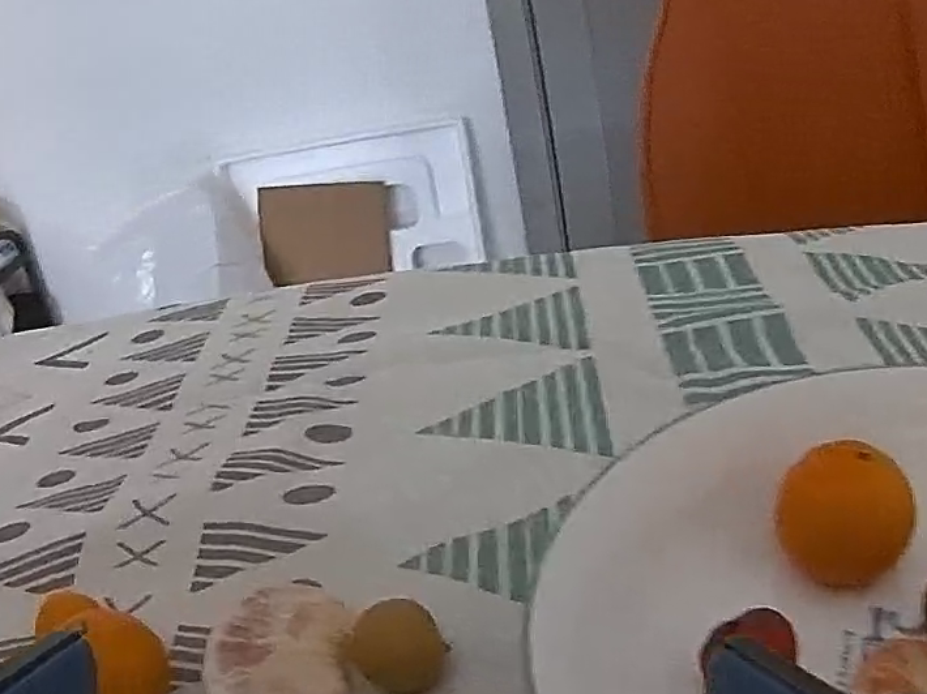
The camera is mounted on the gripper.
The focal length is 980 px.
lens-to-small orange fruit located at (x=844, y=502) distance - 0.245 meters.
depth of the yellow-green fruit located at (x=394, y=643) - 0.263 meters.
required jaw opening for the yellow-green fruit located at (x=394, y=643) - 0.028 meters.
